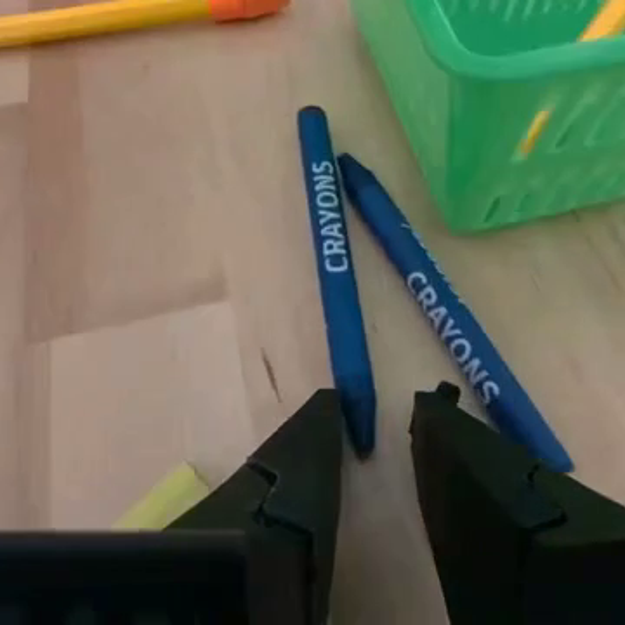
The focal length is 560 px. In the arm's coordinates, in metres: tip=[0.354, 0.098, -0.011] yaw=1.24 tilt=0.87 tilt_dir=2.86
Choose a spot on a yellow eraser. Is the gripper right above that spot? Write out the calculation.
Yellow eraser: at (164, 500)
Going straight down, the gripper lands at: (387, 413)
Gap right in the picture: about -0.042 m
Gap up in the picture: about -0.017 m
Picture right, in the arm's axes = (cos(yaw), sin(yaw)) = (cos(1.24), sin(1.24)) = (0.325, 0.946)
Picture up, in the arm's axes = (-sin(yaw), cos(yaw)) = (-0.946, 0.325)
Move = gap right * picture right + gap up * picture up = -0.042 * (0.325, 0.946) + (-0.017) * (-0.946, 0.325) = (0.002, -0.045) m
New position = tip + move = (0.354, 0.098) + (0.002, -0.045) = (0.356, 0.053) m
Length of the move = sqrt(0.002^2 + (-0.045)^2) = 0.045 m
Lined up (within 0.02 m)? 0.045 >= 0.02, so no
